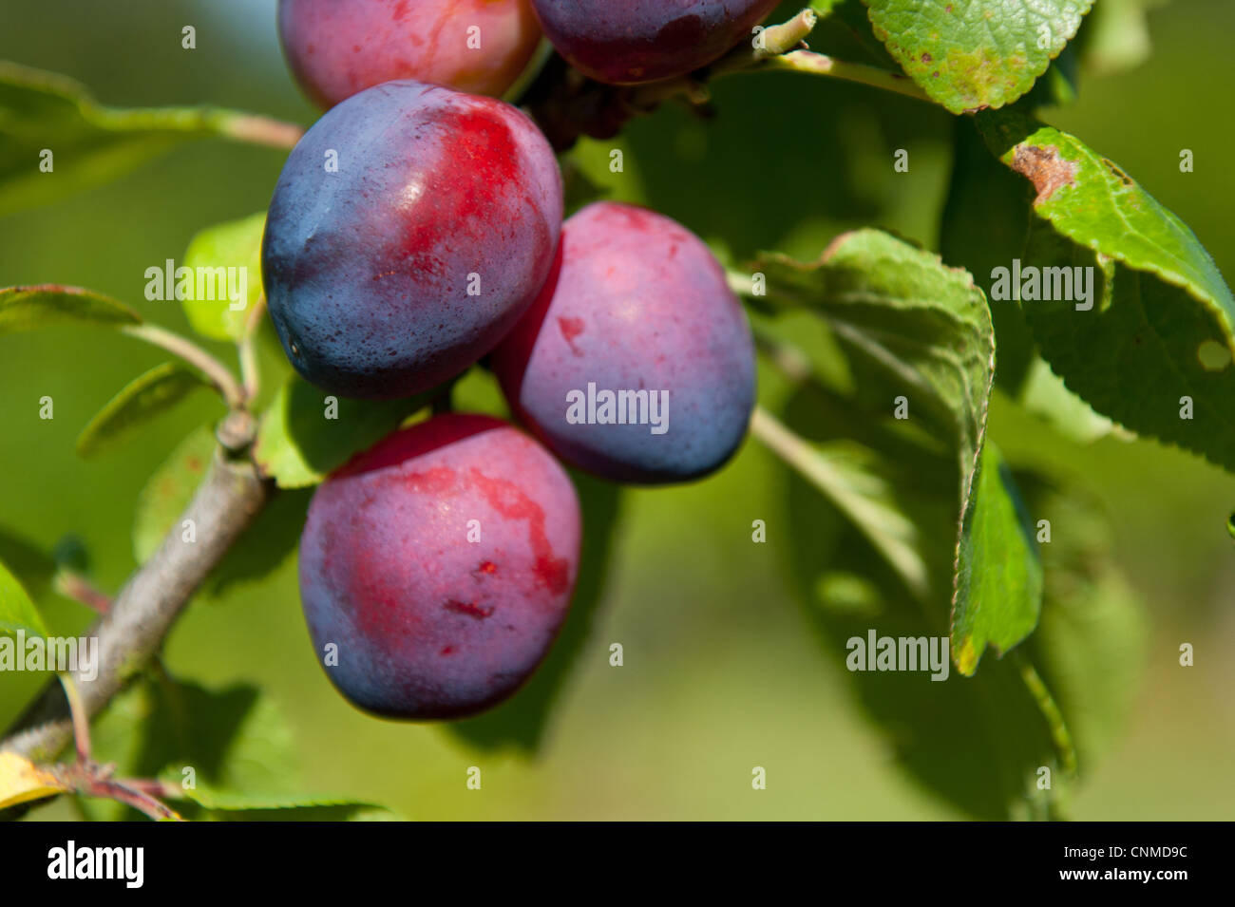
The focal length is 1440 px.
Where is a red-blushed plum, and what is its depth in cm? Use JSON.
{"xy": [408, 237], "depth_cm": 18.8}
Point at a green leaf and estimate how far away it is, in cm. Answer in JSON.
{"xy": [939, 386], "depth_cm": 21.5}
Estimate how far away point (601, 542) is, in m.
0.280
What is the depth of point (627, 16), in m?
0.186
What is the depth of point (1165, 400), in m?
0.200
